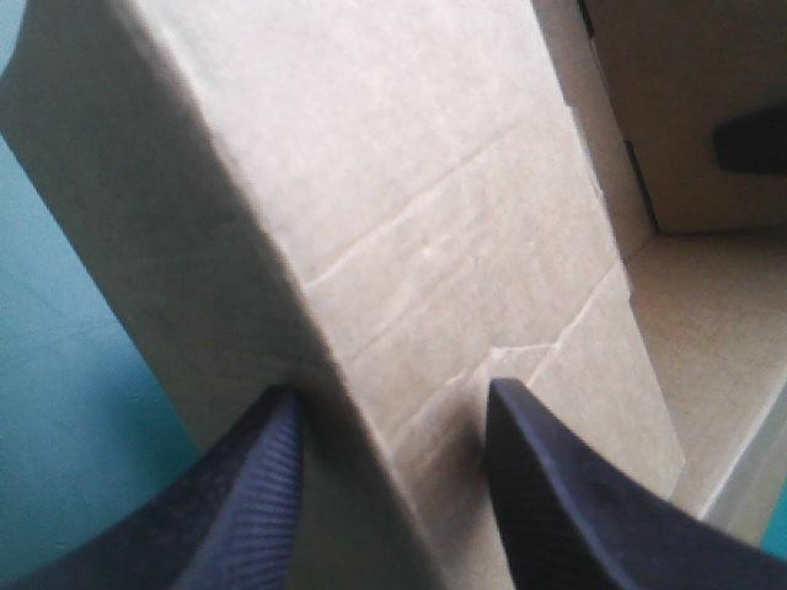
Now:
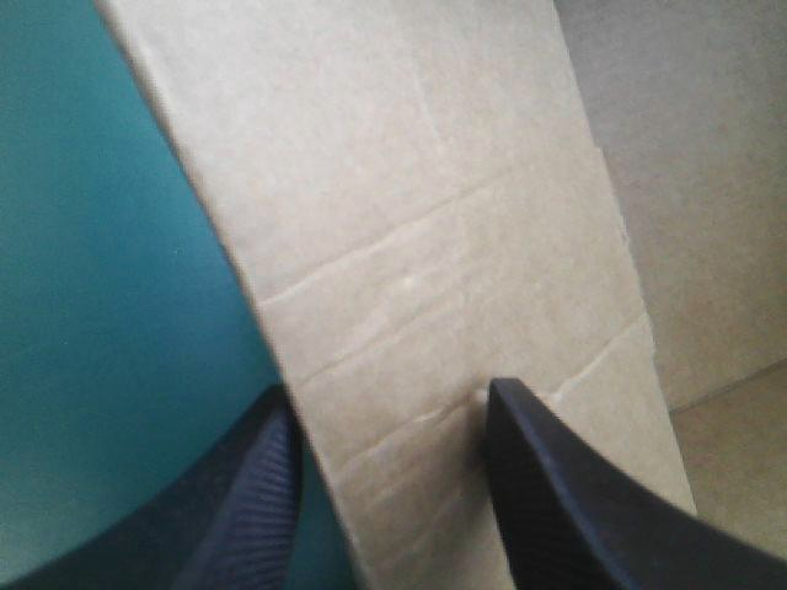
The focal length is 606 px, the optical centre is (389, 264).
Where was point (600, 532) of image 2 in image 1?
on the gripper
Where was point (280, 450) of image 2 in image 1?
on the gripper
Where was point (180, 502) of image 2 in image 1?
on the gripper
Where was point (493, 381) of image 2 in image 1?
on the gripper
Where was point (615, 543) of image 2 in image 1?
on the gripper
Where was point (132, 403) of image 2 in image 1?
out of view
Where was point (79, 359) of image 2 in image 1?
out of view
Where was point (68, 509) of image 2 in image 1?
out of view
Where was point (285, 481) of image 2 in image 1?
on the gripper
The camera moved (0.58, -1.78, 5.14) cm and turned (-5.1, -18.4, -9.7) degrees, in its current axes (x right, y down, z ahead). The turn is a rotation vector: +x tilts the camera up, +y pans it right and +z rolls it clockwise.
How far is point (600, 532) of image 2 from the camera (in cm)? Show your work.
Match in image 1: it moves with the camera, so can't triangulate
Estimated depth ≈ 6.8 cm
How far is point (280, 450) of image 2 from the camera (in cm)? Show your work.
Match in image 1: it moves with the camera, so can't triangulate
Estimated depth ≈ 10.0 cm
